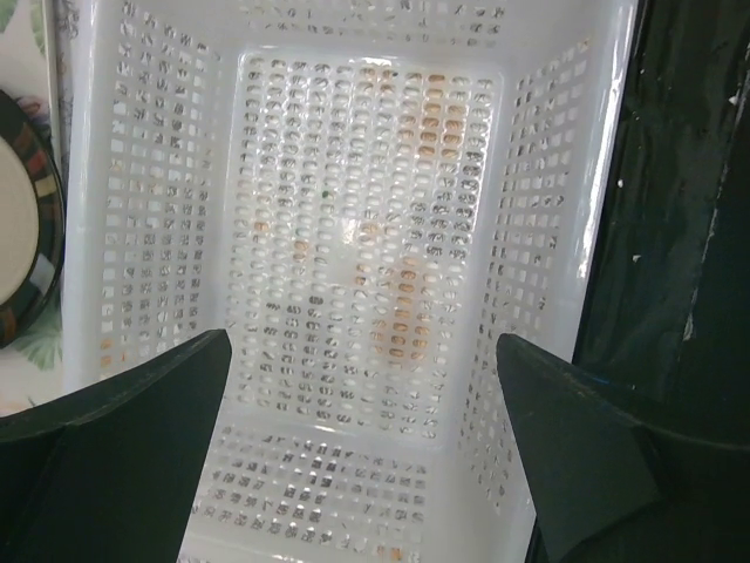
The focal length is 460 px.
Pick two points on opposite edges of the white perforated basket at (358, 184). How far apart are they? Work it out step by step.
Actual span ~ 26.7 cm
Opposite edges: (66, 281), (586, 281)
Apparent span = 586 - 66 = 520 px
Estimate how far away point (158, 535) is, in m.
0.101
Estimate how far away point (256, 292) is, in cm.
35.0
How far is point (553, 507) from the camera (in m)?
0.105
